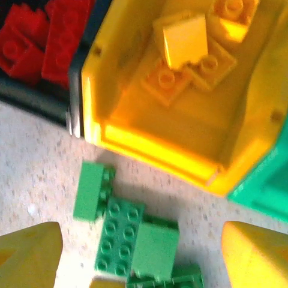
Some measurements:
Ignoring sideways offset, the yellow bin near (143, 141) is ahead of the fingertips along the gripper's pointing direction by 90 millimetres.
